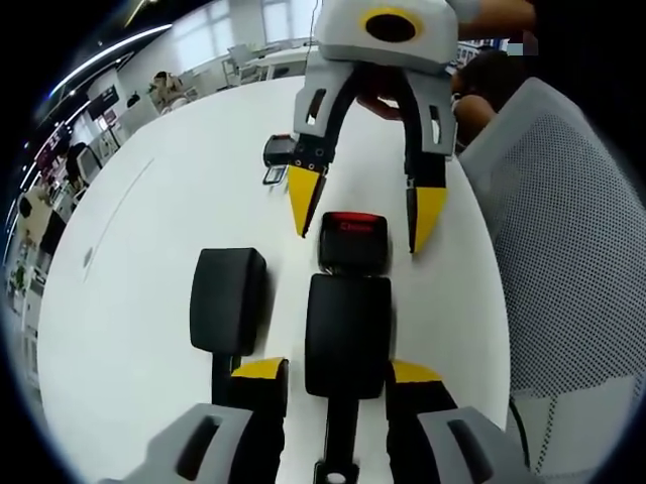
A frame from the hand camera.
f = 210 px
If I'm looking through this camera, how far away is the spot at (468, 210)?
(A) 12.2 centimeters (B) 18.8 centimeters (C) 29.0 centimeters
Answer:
B
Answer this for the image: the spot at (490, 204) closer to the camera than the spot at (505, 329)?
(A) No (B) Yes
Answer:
A
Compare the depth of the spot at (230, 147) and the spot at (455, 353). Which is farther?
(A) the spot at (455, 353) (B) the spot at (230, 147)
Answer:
B
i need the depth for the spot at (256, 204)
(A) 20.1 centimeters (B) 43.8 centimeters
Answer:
A
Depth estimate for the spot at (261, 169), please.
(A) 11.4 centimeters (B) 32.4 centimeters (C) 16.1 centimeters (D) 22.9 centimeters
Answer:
D
